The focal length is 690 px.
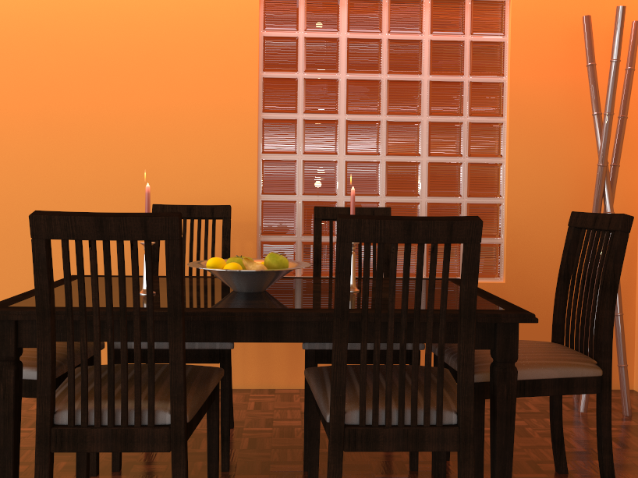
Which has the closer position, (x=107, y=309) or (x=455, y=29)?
(x=107, y=309)

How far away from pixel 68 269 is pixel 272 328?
483mm

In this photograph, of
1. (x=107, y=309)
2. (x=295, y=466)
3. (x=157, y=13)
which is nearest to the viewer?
(x=107, y=309)

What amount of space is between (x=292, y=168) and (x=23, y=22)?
4.21 feet

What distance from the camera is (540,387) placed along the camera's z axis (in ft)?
5.91

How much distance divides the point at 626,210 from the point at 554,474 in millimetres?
1393

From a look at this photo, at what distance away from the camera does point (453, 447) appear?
1.40 meters

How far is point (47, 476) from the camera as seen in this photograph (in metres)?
1.37

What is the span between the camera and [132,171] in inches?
115

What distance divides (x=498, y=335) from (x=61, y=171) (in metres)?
2.06

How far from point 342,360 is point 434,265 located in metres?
0.26

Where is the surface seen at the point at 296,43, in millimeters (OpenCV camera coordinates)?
(-95, -840, 2943)

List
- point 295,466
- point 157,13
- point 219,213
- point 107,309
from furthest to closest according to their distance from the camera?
1. point 157,13
2. point 219,213
3. point 295,466
4. point 107,309

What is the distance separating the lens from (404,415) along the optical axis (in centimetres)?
140

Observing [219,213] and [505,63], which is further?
[505,63]

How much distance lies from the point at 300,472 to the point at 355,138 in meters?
1.45

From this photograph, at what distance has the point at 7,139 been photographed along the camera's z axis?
9.51 feet

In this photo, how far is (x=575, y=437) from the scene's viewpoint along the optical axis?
2.46 metres

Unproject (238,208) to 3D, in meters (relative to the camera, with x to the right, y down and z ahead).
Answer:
(-0.35, -0.13, 2.96)

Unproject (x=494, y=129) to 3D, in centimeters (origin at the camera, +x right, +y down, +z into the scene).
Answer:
(76, -48, 301)

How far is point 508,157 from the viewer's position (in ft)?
9.85

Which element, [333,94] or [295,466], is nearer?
[295,466]

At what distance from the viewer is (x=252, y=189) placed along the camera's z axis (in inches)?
116
